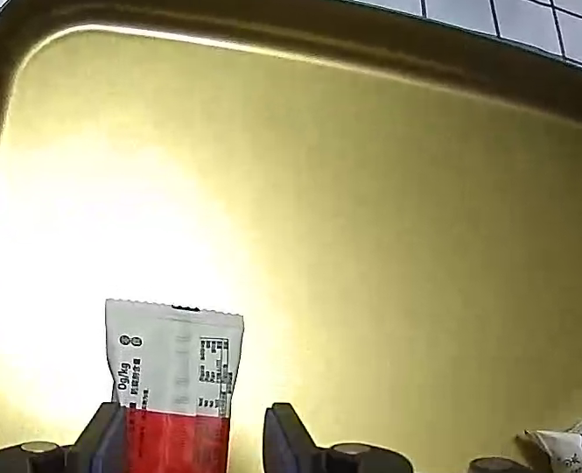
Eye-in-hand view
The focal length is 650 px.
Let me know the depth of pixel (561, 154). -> 11.5 in
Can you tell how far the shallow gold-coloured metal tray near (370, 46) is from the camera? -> 10.6 in
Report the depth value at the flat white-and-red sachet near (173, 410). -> 8.2 in
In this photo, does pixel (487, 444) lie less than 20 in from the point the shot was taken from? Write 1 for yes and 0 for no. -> 1
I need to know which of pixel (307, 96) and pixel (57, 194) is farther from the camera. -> pixel (307, 96)
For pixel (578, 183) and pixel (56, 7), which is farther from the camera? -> pixel (578, 183)
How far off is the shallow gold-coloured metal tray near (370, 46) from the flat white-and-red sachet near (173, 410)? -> 6.6 in
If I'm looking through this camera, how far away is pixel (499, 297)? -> 10.3 in
